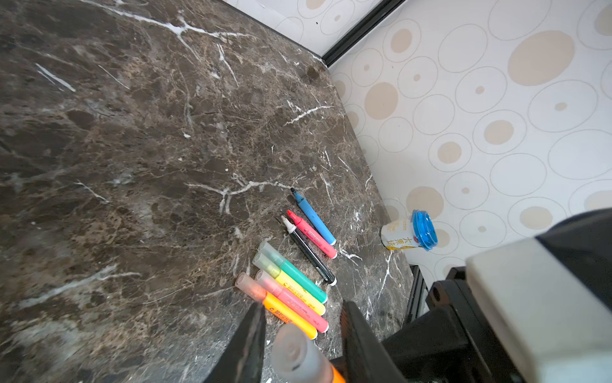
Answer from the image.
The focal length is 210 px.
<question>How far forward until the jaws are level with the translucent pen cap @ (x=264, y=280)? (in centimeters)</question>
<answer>About 11.8 centimeters.</answer>
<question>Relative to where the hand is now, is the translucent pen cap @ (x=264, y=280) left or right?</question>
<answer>Left.</answer>
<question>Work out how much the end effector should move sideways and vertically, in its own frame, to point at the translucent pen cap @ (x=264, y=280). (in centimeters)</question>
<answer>Left 4.5 centimeters, down 11.2 centimeters.</answer>
